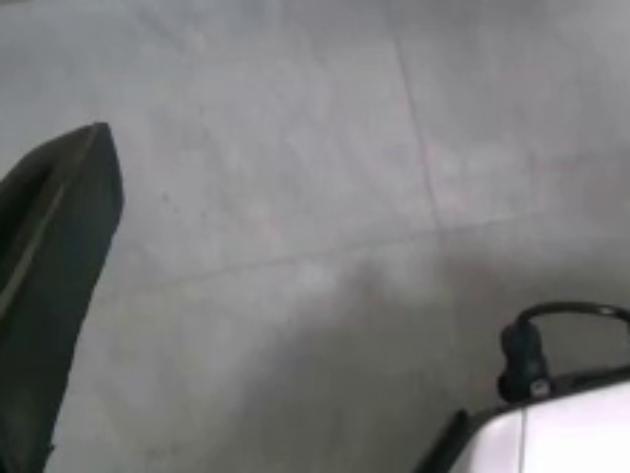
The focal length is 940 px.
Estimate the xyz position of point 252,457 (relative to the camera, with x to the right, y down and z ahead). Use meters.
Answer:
(-0.049, 0.177, 0.759)

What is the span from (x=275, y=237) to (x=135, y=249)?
0.381 ft

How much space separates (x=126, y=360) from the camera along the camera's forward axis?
773 mm

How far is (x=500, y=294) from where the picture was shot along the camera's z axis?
0.786 metres

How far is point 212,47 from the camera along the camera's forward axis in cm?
81.8

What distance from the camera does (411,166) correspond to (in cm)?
80.5

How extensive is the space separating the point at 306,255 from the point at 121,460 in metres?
0.220

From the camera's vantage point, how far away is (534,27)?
0.830 metres

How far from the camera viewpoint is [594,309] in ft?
2.564

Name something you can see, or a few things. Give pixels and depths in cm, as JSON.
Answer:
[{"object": "floor", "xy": [463, 169], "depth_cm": 80.7}]

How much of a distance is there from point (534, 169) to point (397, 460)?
0.277 m

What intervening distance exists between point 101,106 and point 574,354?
456 mm

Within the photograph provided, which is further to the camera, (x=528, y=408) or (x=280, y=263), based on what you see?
(x=280, y=263)

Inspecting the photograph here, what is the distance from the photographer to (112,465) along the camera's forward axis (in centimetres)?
75.8

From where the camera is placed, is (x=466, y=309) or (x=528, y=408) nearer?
(x=528, y=408)

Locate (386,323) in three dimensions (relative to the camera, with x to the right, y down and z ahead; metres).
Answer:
(0.061, 0.073, 0.781)

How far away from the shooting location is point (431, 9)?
829 millimetres
